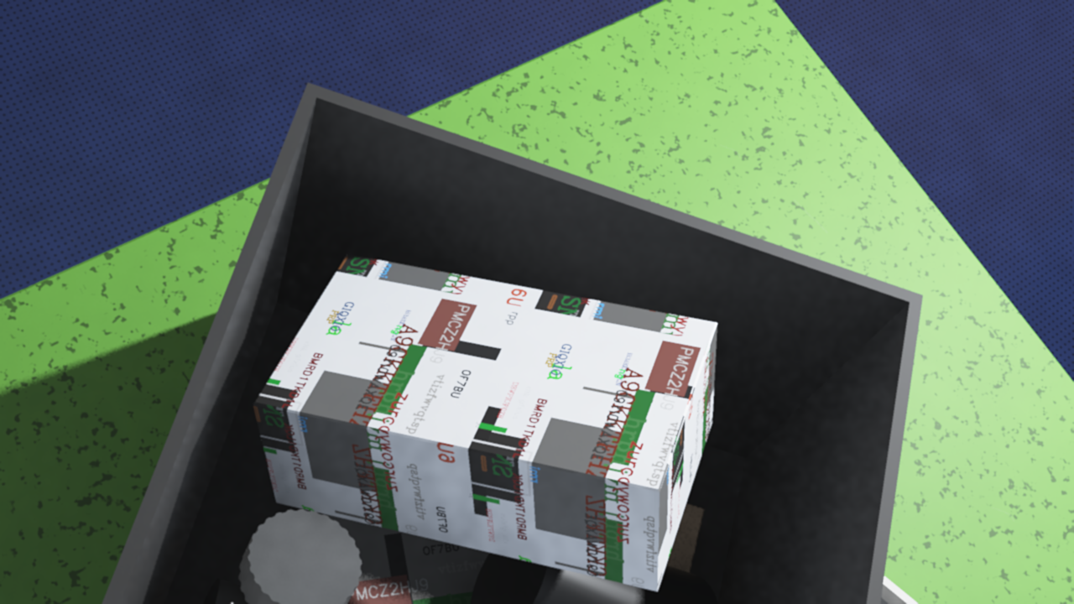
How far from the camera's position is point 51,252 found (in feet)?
5.71

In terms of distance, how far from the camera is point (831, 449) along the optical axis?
0.75m

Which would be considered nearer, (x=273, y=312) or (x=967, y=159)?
(x=273, y=312)

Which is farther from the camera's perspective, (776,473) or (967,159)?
(967,159)

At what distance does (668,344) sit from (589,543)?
0.09 m

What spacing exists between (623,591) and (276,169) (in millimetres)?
265

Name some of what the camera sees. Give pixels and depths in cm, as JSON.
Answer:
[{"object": "cap", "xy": [299, 561], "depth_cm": 66.8}]

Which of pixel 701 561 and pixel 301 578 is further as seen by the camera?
pixel 701 561

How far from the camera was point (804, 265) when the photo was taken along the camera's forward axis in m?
0.70

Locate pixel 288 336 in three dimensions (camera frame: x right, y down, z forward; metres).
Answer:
(-0.141, 0.020, 0.865)

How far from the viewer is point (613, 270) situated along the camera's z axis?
750 mm

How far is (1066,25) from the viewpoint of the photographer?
226.4cm

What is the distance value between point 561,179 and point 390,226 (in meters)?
0.11

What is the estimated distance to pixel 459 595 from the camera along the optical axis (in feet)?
2.60

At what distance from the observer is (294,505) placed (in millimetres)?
686

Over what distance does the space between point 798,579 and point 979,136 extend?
1528mm

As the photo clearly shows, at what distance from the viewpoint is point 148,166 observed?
1.81 meters

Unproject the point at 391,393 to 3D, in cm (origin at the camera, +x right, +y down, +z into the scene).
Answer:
(-6.2, 3.9, 64.6)
